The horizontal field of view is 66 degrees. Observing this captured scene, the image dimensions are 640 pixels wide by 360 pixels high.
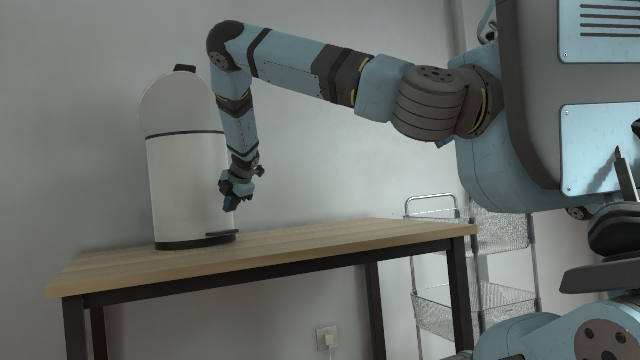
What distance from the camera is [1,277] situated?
1.543 m

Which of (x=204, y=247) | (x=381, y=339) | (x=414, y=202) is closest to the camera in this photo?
(x=204, y=247)

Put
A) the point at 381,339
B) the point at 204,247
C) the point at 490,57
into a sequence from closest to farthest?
the point at 490,57 < the point at 204,247 < the point at 381,339

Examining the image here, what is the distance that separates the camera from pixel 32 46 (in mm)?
1598

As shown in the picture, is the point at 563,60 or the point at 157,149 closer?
the point at 563,60

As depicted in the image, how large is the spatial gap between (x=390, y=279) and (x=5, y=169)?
1.424 metres

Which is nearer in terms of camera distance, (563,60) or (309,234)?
(563,60)

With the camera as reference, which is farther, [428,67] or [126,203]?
[126,203]

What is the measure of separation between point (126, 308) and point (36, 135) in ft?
2.081

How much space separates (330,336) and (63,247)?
3.238 feet

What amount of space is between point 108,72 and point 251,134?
2.390ft

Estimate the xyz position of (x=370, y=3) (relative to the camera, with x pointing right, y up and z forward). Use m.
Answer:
(0.207, 0.724, 2.036)

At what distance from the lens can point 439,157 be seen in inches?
83.64

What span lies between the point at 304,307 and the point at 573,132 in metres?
1.295

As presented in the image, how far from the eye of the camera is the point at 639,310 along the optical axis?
25.65 inches

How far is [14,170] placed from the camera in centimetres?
156.7

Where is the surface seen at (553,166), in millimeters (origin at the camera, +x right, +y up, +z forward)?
(383, 22, 815)

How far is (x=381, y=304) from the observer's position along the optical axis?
2.000 metres

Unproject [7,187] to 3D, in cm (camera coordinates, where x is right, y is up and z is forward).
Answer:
(-98.1, -2.4, 155.8)

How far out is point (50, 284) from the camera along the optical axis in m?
1.032

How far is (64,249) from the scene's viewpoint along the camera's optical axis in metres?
1.608

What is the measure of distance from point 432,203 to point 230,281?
45.82 inches

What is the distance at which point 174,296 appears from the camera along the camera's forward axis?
5.648 ft
